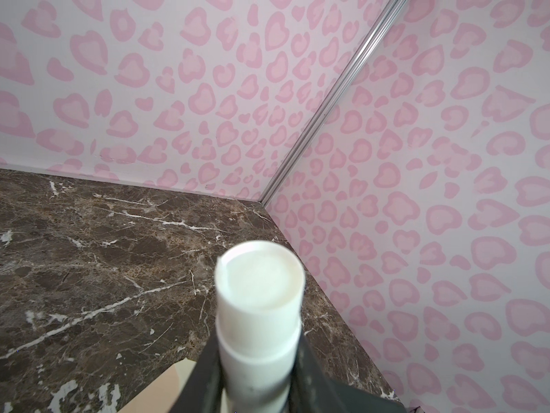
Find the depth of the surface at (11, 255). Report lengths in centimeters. Approximately 29.8 centimeters.
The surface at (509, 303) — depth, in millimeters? Approximately 540 millimeters.
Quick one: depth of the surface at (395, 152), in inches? Roughly 27.3 inches.
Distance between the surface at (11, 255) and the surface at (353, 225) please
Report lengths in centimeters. Looks like 76.6 centimeters.
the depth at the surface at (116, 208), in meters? Close to 0.468 meters.
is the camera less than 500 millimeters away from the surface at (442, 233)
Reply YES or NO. NO
